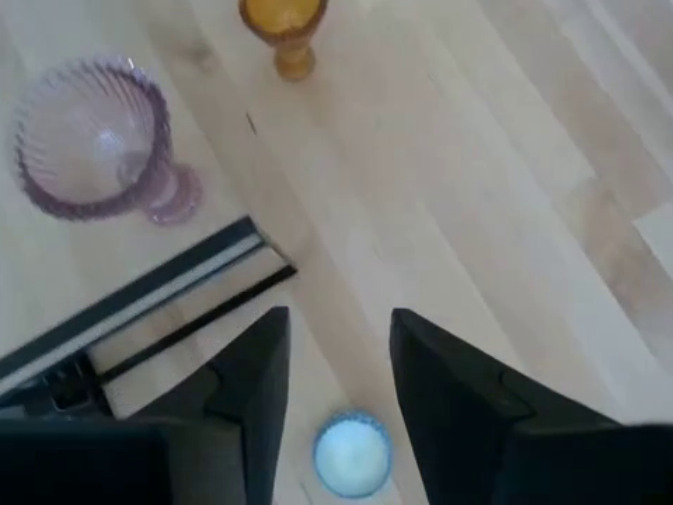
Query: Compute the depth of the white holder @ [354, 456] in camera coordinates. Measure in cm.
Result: 34.9 cm.
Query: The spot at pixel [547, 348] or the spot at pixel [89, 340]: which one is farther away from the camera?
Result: The spot at pixel [547, 348].
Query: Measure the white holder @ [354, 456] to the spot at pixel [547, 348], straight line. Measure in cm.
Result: 18.2 cm.
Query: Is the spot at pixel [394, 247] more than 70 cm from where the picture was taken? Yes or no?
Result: No.
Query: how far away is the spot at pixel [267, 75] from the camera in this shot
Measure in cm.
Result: 42.8 cm.
